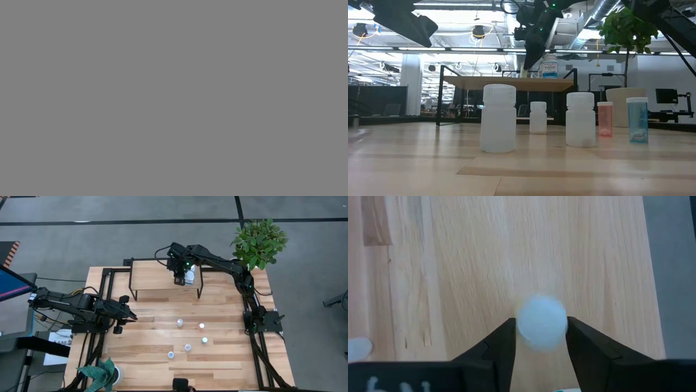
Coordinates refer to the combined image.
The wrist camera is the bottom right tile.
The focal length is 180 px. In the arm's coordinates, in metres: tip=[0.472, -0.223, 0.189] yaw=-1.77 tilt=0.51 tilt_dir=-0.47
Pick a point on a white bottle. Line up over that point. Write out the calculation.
White bottle: at (542, 322)
Spot straight below the gripper: (540, 325)
Error right in the picture: about -0.005 m
Error up in the picture: about 0.002 m
Picture right, in the arm's axes = (cos(yaw), sin(yaw)) = (cos(-1.77), sin(-1.77)) = (-0.198, -0.980)
Picture up, in the arm's axes = (-sin(yaw), cos(yaw)) = (0.980, -0.198)
Move = error right * picture right + error up * picture up = -0.005 * (-0.198, -0.980) + 0.002 * (0.980, -0.198) = (0.003, 0.005) m
Target = tip + move = (0.472, -0.223) + (0.003, 0.005) = (0.475, -0.218) m
Length of the move = sqrt(0.003^2 + 0.005^2) = 0.006 m
Lined up before moving (within 0.02 m)? 0.006 < 0.02, so yes
